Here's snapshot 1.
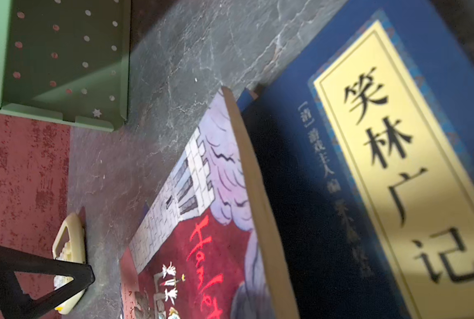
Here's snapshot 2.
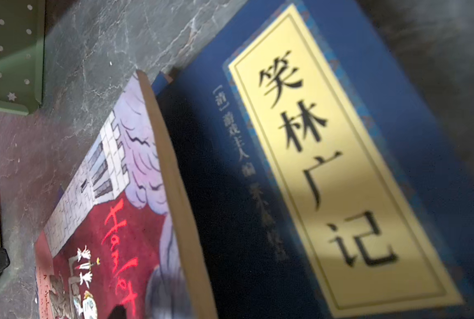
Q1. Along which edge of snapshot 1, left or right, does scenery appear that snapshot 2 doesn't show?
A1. left

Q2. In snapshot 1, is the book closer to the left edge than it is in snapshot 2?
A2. no

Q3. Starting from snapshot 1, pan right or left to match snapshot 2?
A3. right

